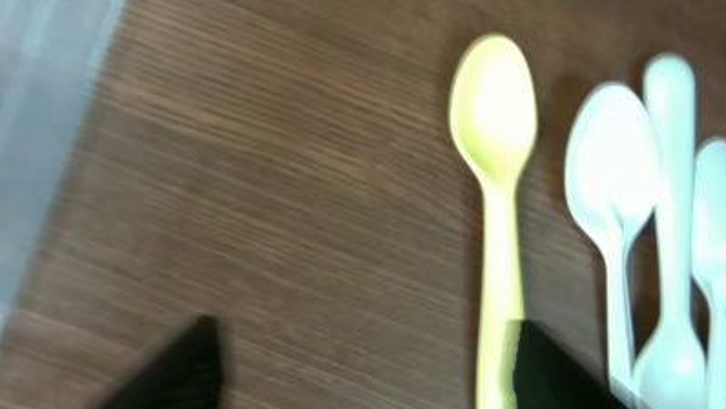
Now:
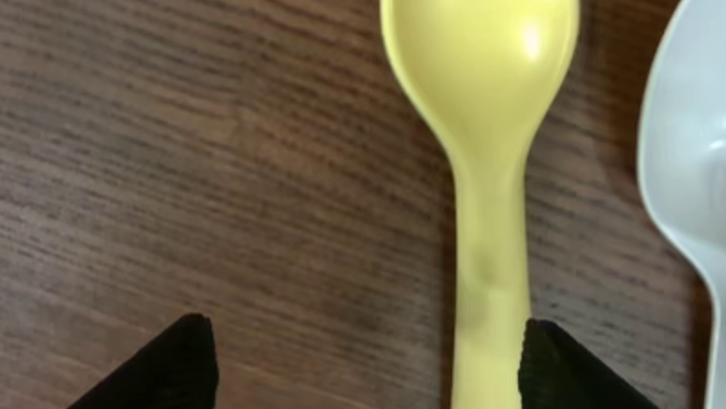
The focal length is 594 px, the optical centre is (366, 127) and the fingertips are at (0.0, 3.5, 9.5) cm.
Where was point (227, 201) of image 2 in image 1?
[363, 212]
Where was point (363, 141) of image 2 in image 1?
[434, 181]
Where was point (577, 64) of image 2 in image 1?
[533, 145]
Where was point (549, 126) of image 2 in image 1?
[522, 174]
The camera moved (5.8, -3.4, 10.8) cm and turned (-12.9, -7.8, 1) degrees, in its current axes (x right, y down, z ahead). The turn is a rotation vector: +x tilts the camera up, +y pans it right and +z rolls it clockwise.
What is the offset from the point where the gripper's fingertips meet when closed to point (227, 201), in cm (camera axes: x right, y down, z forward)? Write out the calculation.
Match in image 1: (363, 212)
Lens distortion: small
Without the rotation = (363, 212) rotated by (12.9, 7.8, -1) degrees = (445, 77)
Shift in x = 445 - 227 = 218 px
Pixels from centre = 445 - 366 = 79 px
Depth = (focal length × move right - pixels from centre × move ahead) / shift = (594 × 5.8 - 79 × 10.8) / 218 = (3445.2 - 853.2) / 218 = 2592 / 218 = 11.9 cm
Right of the camera = (x - centre x) × depth / focal length = (227 - 366) × 11.9 / 594 = -2.8 cm
Down from the camera = (y - centre y) × depth / focal length = (201 - 127) × 11.9 / 594 = 1.5 cm
From the fingertips = (right, down, depth) - fingertips = (-2.8, 1.5, 11.9) - (0.0, 3.5, 9.5) = (-2.8, -2.0, 2.4) cm
Would the fingertips close on that exact spot? no
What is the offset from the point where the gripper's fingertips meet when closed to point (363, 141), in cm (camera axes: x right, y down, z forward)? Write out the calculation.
Match in image 1: (434, 181)
Lens distortion: small
Without the rotation = (434, 181) rotated by (12.9, 7.8, -1) degrees = (518, 44)
Shift in x = 518 - 363 = 155 px
Pixels from centre = 518 - 366 = 152 px
Depth = (focal length × move right - pixels from centre × move ahead) / shift = (594 × 5.8 - 152 × 10.8) / 155 = (3445.2 - 1641.6) / 155 = 1803.6 / 155 = 11.6 cm
Right of the camera = (x - centre x) × depth / focal length = (363 - 366) × 11.6 / 594 = -0.1 cm
Down from the camera = (y - centre y) × depth / focal length = (141 - 127) × 11.6 / 594 = 0.3 cm
From the fingertips = (right, down, depth) - fingertips = (-0.1, 0.3, 11.6) - (0.0, 3.5, 9.5) = (-0.1, -3.2, 2.1) cm
Would the fingertips close on that exact spot? no
